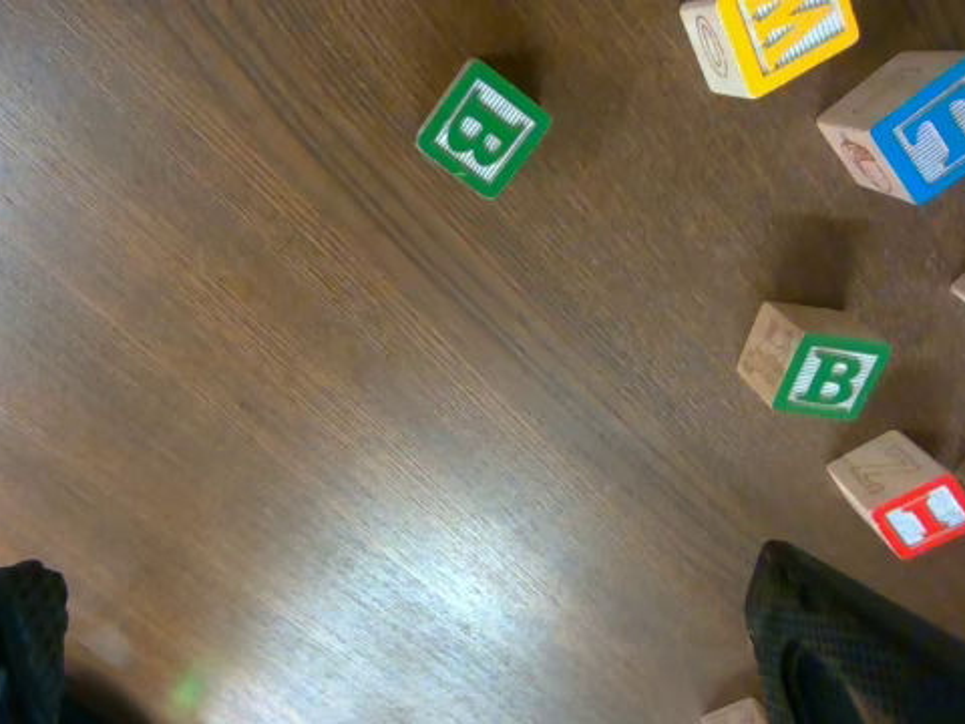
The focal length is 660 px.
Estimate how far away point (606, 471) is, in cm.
27.6
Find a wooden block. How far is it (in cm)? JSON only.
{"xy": [905, 495], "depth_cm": 23.5}
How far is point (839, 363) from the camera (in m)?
0.215
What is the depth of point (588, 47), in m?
0.207
